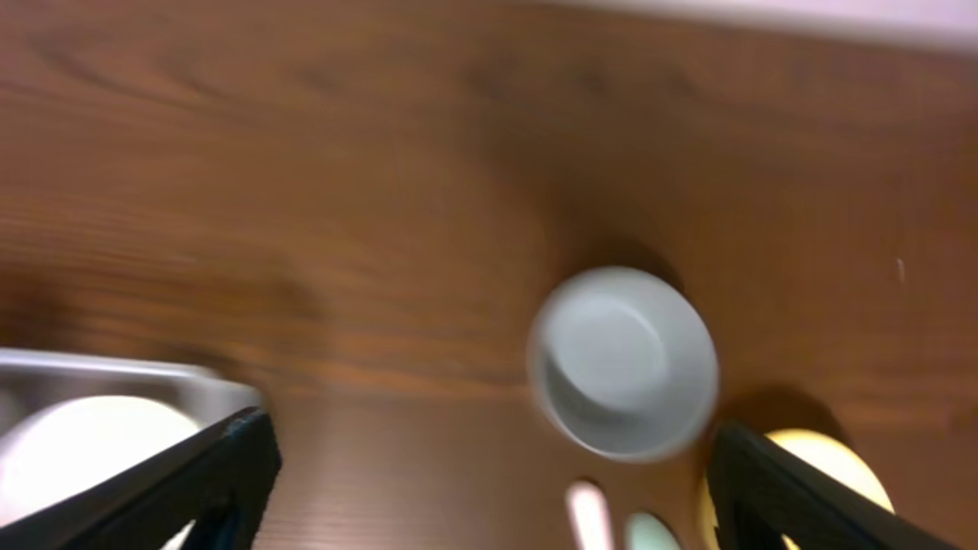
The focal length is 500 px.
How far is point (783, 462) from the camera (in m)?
0.07
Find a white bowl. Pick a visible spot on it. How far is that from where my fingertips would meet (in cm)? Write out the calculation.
Where the fingertips would meet: pixel (483, 455), depth ≈ 9.5 cm
White bowl: pixel (622, 356), depth ≈ 36.2 cm
Forward = object depth - fingertip depth = 36.2 - 9.5 = 26.7 cm
Right of the fingertips ≈ 10.1 cm
Down from the fingertips ≈ 2.6 cm
Straight-line distance = sqrt(forward^2 + right^2 + down^2) = sqrt(26.7^2 + 10.1^2 + 2.6^2) = 28.7 cm
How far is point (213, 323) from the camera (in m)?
0.34
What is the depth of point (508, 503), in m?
0.34
